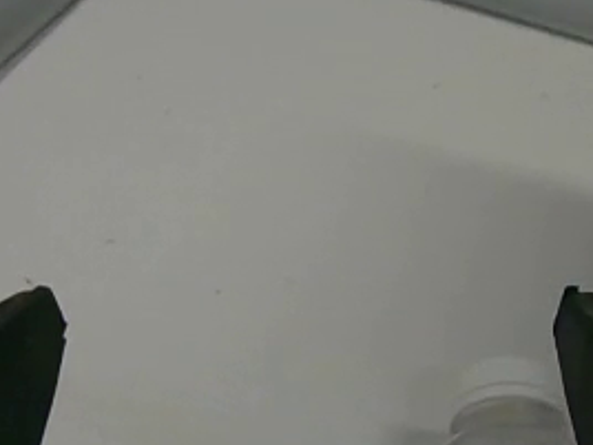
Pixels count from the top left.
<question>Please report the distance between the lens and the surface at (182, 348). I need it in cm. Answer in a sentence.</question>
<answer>The picture puts the surface at (182, 348) at a depth of 35.3 cm.</answer>
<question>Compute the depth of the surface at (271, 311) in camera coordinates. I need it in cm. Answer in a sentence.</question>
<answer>In this image, the depth of the surface at (271, 311) is roughly 37.1 cm.</answer>
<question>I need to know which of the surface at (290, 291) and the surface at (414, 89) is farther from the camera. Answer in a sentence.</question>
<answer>Comparing the surface at (414, 89) and the surface at (290, 291), the more distant object is the surface at (414, 89).</answer>
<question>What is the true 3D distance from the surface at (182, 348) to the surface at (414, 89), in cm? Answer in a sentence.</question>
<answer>The distance from the surface at (182, 348) to the surface at (414, 89) is 22.4 cm.</answer>
